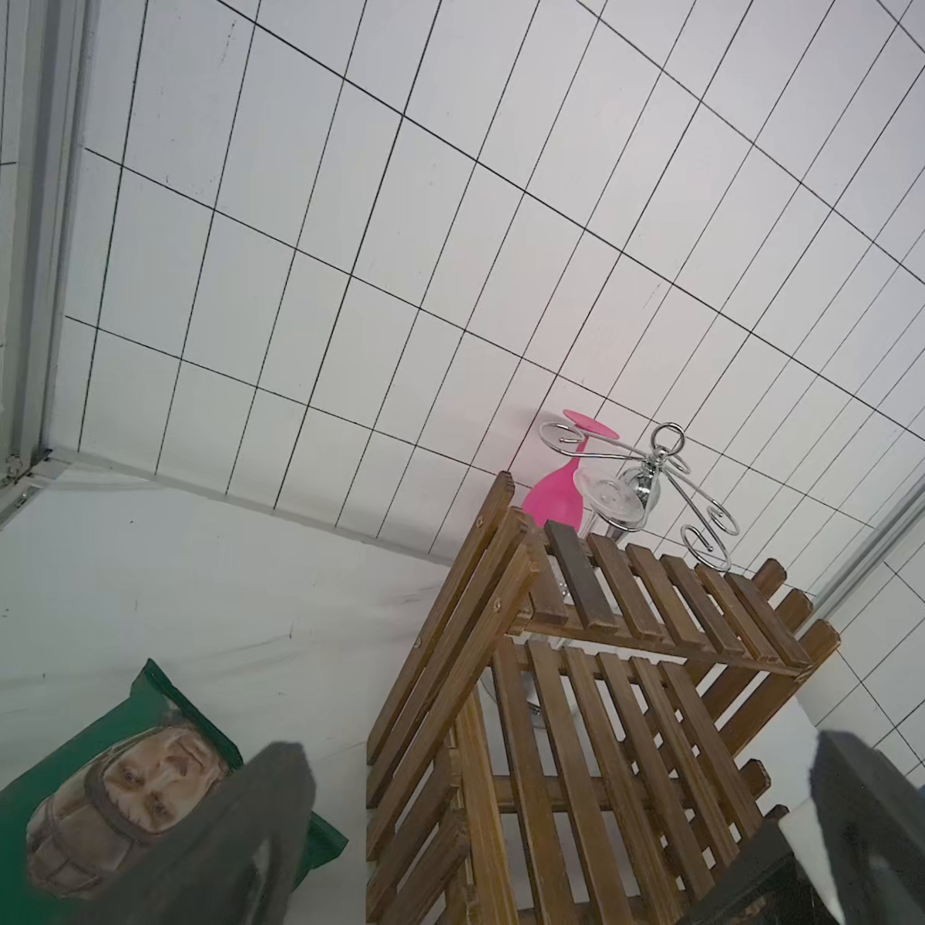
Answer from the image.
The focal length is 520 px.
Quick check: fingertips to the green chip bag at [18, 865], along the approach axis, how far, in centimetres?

9.1 centimetres.

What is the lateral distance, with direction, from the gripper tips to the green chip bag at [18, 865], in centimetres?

Left: 27.0 centimetres.

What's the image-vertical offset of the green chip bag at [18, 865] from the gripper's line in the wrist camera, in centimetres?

Down: 21.2 centimetres.

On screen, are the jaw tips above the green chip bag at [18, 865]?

Yes.

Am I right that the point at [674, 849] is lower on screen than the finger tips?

Yes.

